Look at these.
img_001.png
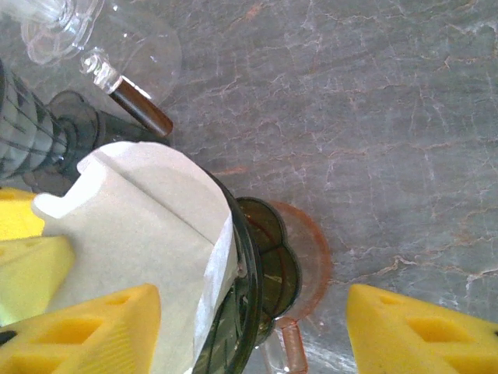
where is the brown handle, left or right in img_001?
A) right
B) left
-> B) left
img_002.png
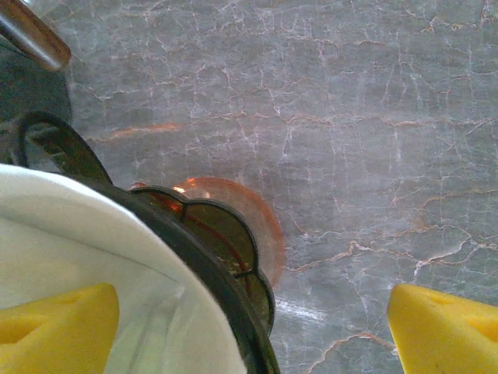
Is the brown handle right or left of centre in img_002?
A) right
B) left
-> B) left
